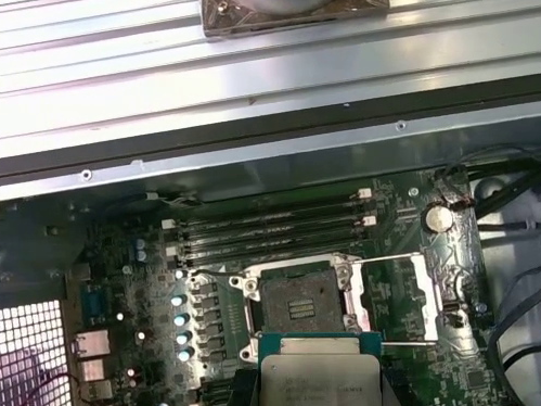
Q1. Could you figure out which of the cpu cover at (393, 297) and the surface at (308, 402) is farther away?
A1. the cpu cover at (393, 297)

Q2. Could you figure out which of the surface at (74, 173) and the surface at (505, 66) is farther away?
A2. the surface at (505, 66)

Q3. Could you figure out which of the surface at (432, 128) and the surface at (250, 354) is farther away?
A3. the surface at (250, 354)

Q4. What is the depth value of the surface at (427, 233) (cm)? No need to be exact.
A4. 32 centimeters

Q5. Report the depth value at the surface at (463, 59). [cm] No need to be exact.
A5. 35 centimeters

